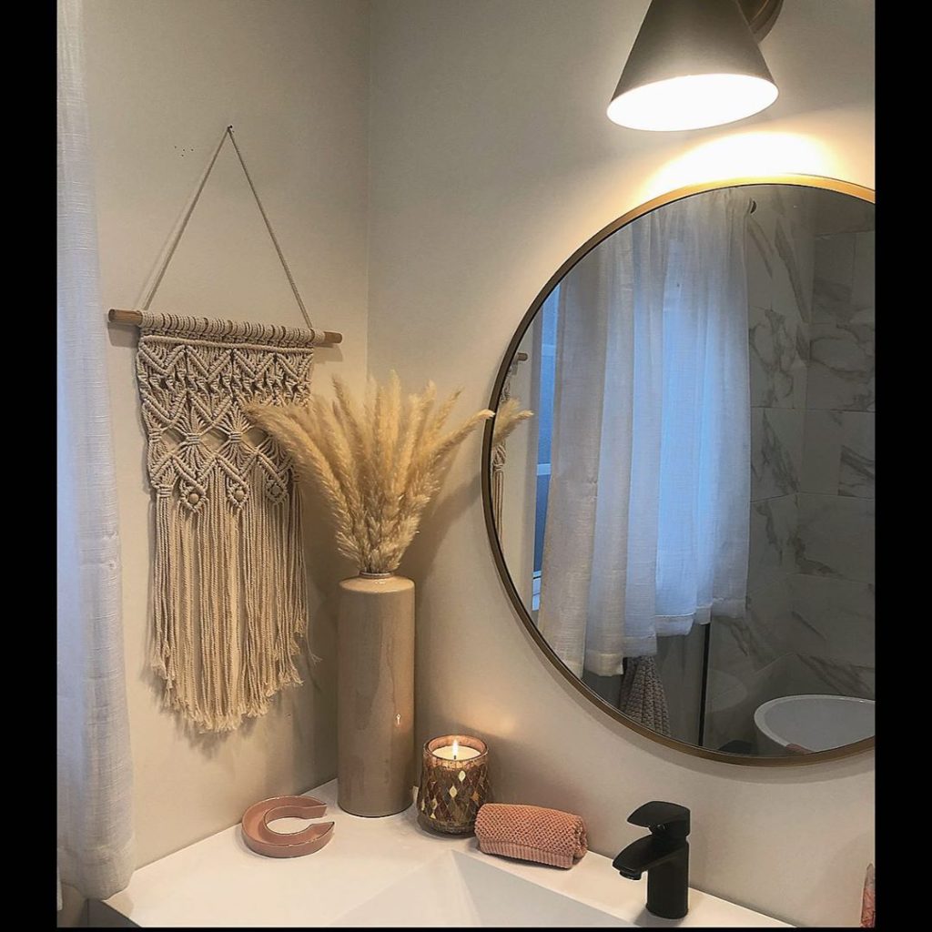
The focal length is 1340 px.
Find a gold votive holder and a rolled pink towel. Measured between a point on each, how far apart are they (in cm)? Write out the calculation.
Gold votive holder: at (453, 784), depth ≈ 161.1 cm
Rolled pink towel: at (531, 833), depth ≈ 155.3 cm
Difference in the image plane ≈ 10.0 cm
Depth difference = 161.1 − 155.3 = 5.8 cm
Straight-line distance = √(difference in the image plane² + depth difference²) = √(10.0² + 5.8²) = 11.6 cm
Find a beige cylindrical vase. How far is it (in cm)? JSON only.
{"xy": [376, 694], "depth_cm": 165.8}
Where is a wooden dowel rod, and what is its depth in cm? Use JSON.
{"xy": [137, 320], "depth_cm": 150.0}
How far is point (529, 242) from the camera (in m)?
1.642
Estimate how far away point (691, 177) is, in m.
1.502
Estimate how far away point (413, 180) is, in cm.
175.6
